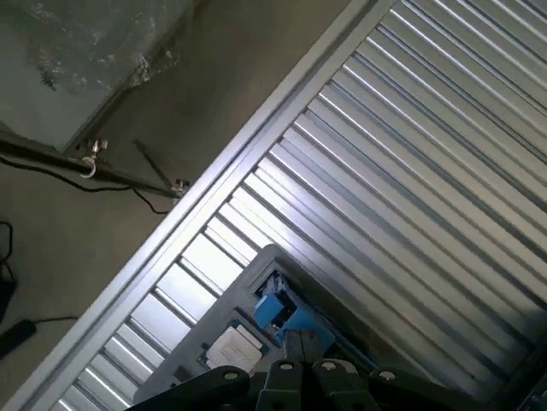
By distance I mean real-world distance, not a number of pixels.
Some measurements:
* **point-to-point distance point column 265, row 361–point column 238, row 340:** 3 cm
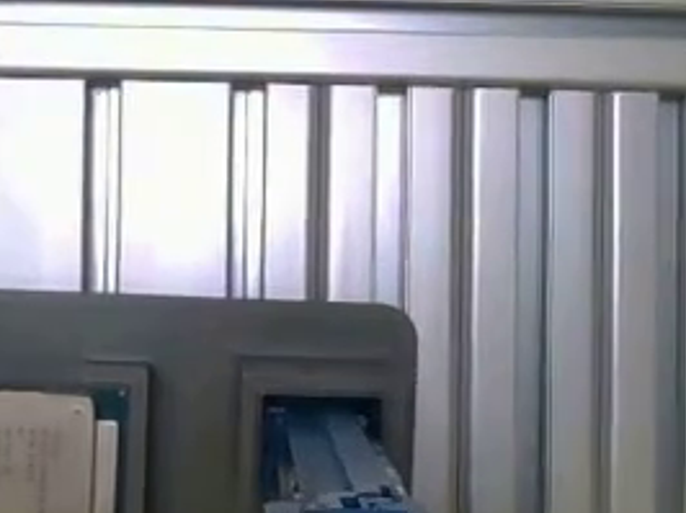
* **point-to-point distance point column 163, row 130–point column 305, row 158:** 4 cm
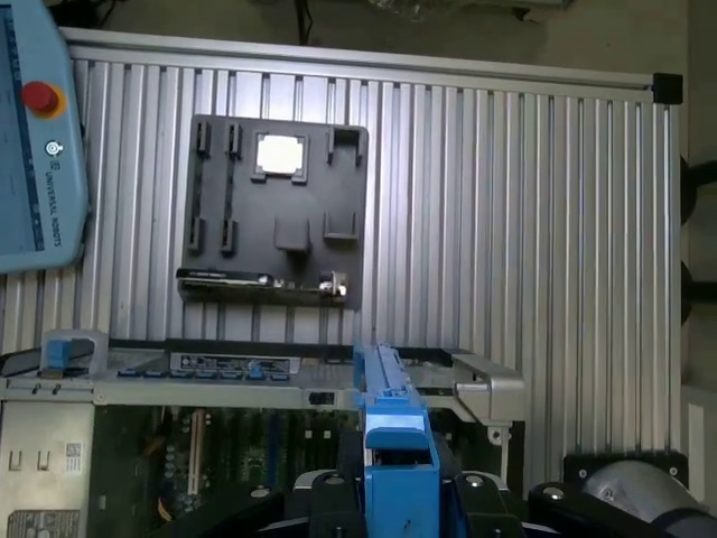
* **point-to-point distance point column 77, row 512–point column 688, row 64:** 199 cm
